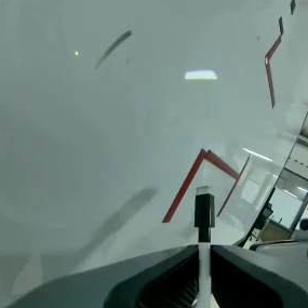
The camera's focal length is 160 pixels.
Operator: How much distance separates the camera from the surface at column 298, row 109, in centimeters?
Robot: 41.3 cm
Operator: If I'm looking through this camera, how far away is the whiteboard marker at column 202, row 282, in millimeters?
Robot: 90 mm
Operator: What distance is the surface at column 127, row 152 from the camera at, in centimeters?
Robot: 10.0 cm
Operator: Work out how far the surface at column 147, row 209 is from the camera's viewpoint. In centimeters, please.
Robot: 13.0 cm
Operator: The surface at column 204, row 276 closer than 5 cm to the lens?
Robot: nope
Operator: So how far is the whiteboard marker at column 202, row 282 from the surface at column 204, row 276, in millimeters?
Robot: 5 mm
